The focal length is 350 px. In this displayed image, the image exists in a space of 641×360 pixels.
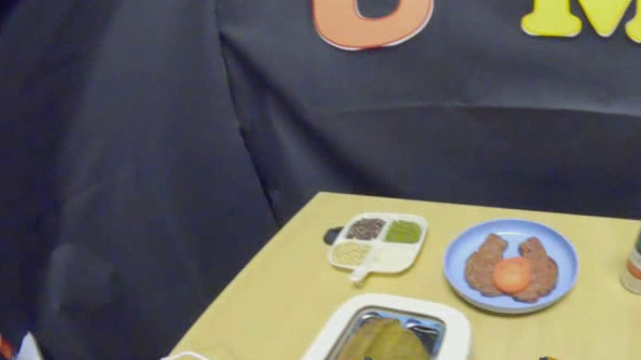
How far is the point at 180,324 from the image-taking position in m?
0.84

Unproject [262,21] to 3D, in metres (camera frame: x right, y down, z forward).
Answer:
(-0.188, -0.441, 0.778)

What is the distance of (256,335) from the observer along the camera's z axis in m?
0.47

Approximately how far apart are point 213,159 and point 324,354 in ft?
2.46

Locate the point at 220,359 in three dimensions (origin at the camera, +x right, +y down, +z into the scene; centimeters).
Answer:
(-17.7, 27.9, 43.1)

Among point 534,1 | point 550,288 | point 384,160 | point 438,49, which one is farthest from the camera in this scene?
point 384,160

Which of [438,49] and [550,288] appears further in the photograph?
[438,49]

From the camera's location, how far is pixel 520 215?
55.8 centimetres

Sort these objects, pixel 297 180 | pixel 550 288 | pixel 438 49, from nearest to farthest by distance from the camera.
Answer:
pixel 550 288, pixel 438 49, pixel 297 180

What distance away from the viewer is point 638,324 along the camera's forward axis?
0.26m

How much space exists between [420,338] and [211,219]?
0.78 meters

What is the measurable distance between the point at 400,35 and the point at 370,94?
164 millimetres

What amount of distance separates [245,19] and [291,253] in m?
0.66

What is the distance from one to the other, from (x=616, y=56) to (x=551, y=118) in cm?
20.3

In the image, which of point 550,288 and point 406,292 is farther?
point 406,292

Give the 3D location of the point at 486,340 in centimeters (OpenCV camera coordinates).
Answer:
(19.0, 22.9, 34.9)

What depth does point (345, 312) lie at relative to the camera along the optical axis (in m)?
0.27

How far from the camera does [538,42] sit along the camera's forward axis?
51.6cm

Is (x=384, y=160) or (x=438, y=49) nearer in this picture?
(x=438, y=49)

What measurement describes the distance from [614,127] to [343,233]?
0.58 m

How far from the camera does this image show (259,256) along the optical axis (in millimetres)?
662

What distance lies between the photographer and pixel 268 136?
0.93m

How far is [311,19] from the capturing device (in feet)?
2.38
